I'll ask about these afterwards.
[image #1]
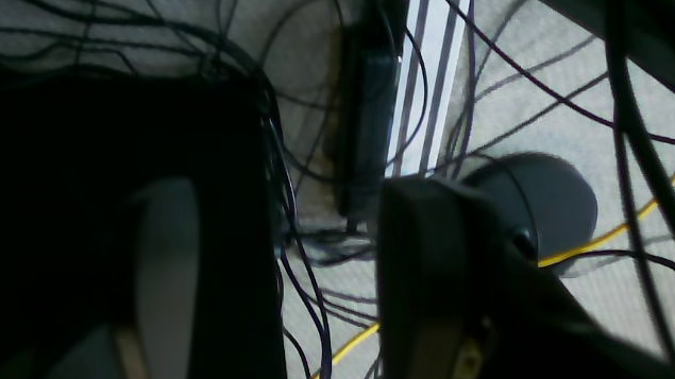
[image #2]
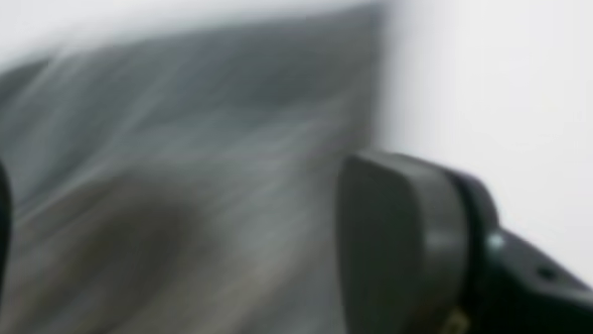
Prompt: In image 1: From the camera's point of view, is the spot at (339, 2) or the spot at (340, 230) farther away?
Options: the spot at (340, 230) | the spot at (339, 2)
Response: the spot at (340, 230)

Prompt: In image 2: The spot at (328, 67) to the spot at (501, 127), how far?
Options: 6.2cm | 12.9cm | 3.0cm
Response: 6.2cm

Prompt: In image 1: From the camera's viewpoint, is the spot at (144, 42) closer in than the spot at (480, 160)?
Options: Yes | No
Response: Yes

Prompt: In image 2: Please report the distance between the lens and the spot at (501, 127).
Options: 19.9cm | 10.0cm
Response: 19.9cm

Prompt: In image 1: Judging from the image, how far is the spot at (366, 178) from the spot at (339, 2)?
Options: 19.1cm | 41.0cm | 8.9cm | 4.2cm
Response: 19.1cm

